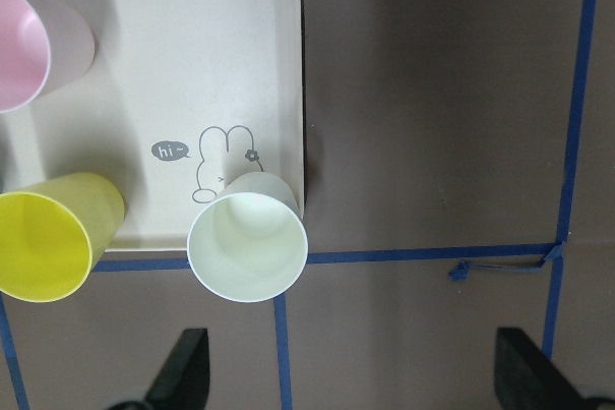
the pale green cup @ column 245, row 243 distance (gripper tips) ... 223 millimeters.
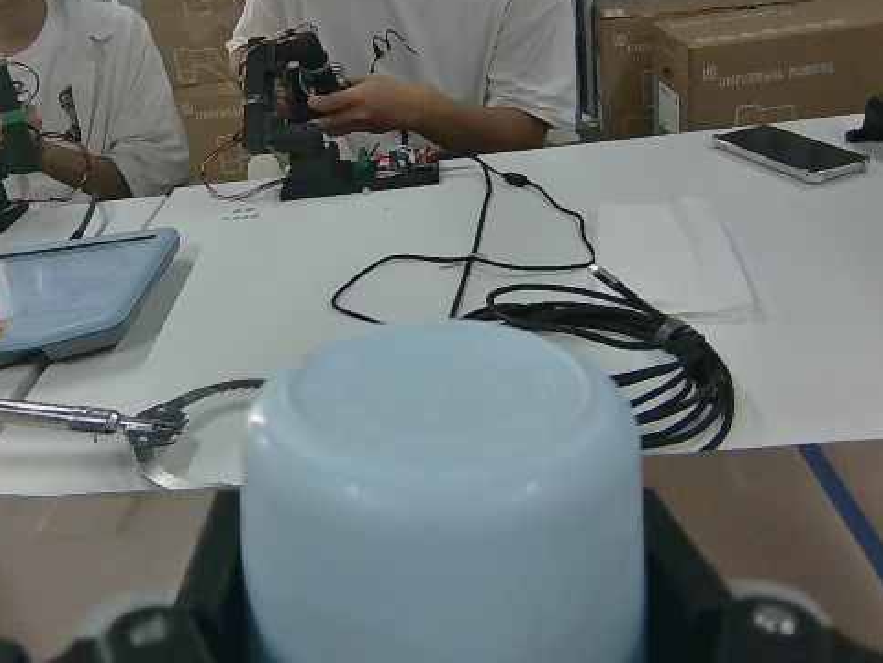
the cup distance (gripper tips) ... 61 millimeters.
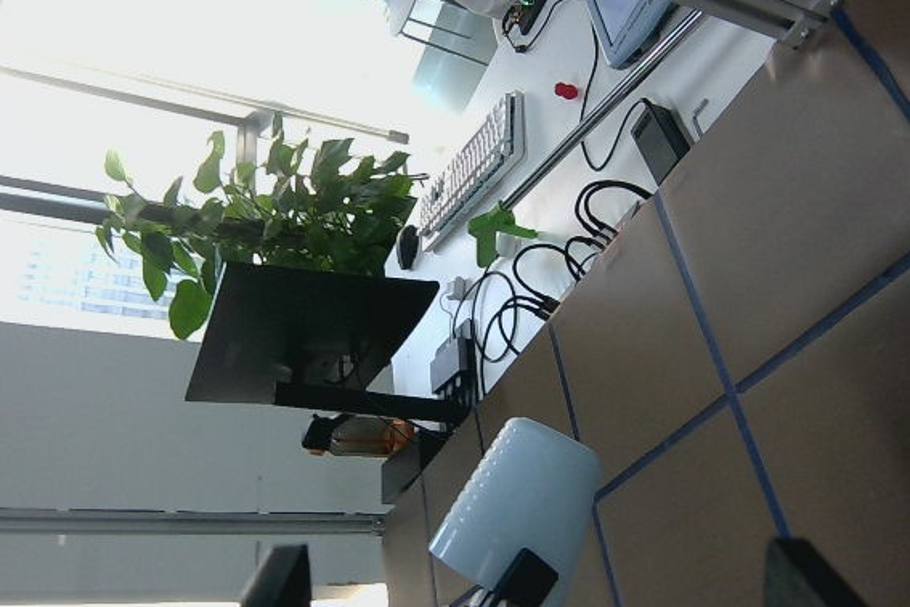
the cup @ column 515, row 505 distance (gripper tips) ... 277 millimeters.
